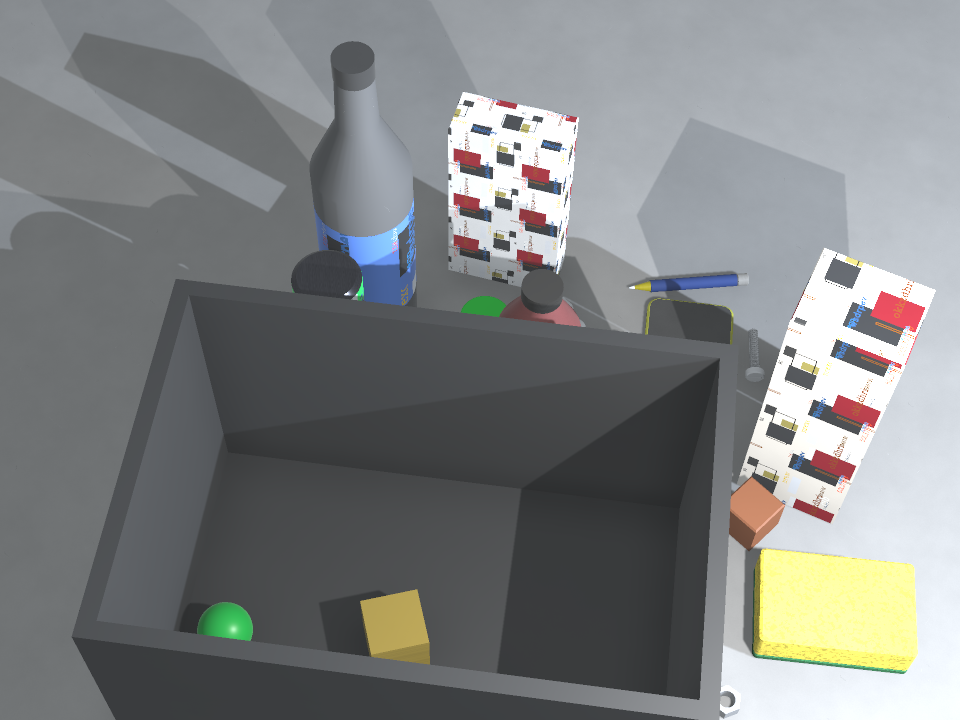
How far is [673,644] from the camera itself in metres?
1.121

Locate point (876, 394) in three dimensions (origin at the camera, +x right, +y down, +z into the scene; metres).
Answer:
(0.267, 0.023, 1.053)

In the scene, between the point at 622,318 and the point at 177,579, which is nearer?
the point at 177,579

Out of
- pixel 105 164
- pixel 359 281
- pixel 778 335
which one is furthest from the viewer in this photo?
pixel 105 164

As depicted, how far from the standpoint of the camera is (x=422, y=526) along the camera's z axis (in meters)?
1.200

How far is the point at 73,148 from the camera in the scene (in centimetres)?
140.0

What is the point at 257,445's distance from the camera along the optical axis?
1217 millimetres

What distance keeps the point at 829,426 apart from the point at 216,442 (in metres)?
0.455

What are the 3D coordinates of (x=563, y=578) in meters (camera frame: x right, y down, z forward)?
(0.063, 0.165, 1.179)

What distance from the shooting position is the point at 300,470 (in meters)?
1.225

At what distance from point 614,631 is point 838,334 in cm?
28.8

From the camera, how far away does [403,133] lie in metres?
1.415

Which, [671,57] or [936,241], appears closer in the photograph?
[936,241]

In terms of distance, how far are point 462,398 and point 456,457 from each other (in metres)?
0.088

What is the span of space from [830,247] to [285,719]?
647mm

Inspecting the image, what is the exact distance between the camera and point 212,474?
1187 millimetres

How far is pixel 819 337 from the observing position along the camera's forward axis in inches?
40.65

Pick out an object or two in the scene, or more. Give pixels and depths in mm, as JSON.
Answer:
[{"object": "nut", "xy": [734, 698], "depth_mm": 1126}, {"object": "sponge", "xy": [834, 611], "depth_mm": 1132}]
